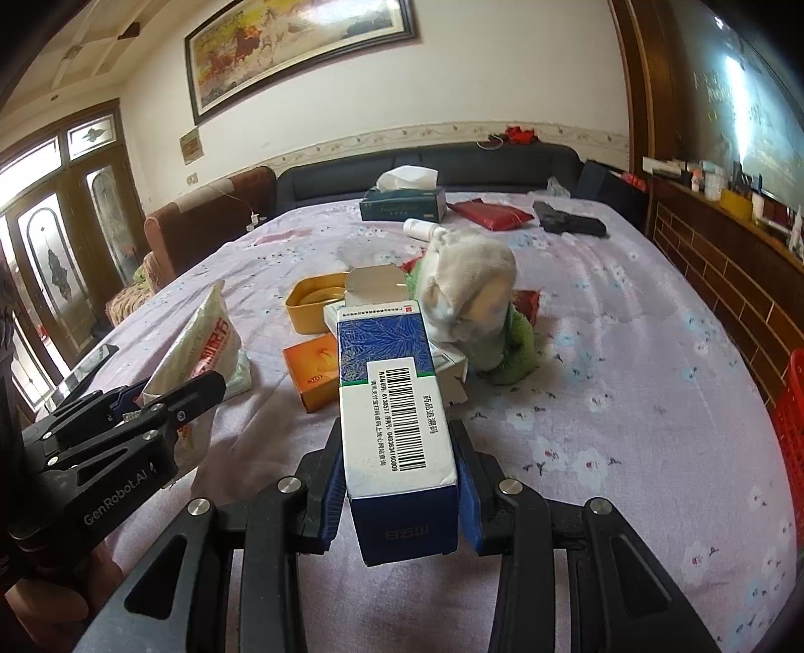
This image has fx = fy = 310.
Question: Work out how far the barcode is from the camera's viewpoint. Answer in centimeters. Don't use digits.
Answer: Eleven centimetres

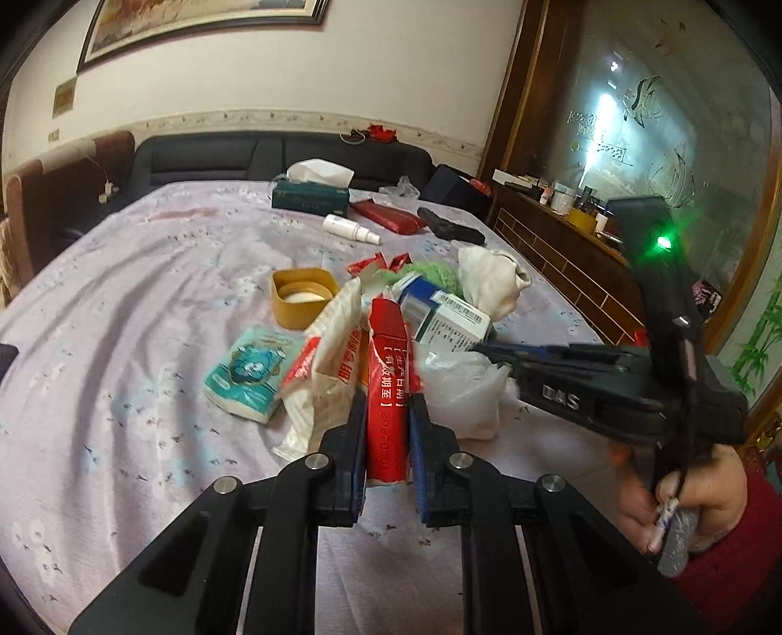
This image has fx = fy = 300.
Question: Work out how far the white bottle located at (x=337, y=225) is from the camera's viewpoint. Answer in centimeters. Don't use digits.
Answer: Forty-six centimetres

